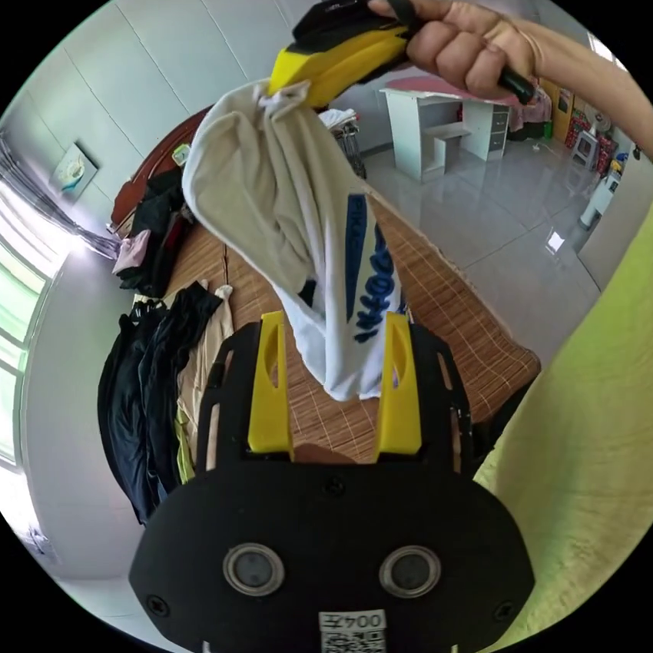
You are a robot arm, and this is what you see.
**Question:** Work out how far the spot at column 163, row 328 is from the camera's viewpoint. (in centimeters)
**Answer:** 85.2 centimeters

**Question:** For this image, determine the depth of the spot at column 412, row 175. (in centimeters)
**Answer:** 172.5 centimeters

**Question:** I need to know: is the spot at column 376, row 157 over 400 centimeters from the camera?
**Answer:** no

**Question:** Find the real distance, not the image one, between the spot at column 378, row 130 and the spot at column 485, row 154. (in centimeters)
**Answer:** 129.2 centimeters

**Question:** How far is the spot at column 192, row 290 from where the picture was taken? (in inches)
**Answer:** 38.1 inches

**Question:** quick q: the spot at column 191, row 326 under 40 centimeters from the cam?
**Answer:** no

